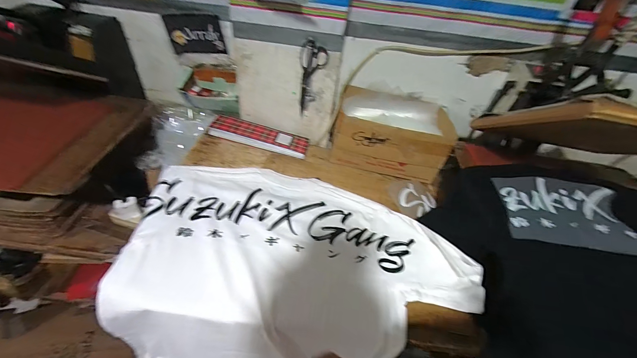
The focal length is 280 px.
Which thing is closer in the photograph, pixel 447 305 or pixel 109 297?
pixel 109 297

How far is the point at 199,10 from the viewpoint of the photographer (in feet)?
2.969

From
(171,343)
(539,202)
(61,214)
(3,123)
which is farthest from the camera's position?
(3,123)

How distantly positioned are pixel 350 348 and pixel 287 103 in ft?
2.314

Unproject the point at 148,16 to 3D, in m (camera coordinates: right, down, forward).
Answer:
(-0.616, -0.589, 1.015)

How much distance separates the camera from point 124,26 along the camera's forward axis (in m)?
0.971

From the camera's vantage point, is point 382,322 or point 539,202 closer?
point 382,322

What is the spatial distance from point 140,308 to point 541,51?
128.2 cm

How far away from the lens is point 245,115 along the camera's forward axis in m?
0.976

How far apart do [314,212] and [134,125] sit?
620mm

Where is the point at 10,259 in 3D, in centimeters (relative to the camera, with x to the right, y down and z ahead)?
(-127.4, 33.2, 115.6)

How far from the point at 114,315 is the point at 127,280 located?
0.063 m

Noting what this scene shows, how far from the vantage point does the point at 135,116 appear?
2.859 feet

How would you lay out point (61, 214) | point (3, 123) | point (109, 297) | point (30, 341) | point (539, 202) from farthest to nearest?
point (30, 341) > point (3, 123) > point (61, 214) > point (539, 202) > point (109, 297)

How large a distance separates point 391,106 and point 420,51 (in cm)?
20.5

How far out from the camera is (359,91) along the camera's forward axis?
101.7 cm

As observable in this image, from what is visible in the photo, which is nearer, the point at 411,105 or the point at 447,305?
the point at 447,305

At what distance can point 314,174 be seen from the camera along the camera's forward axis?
892 millimetres

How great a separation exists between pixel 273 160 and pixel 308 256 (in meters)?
0.358

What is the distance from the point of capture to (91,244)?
79.2cm

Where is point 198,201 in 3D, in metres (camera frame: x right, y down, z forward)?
(-0.300, 0.056, 0.701)

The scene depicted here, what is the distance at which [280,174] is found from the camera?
82.2cm

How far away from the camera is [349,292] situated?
617 mm
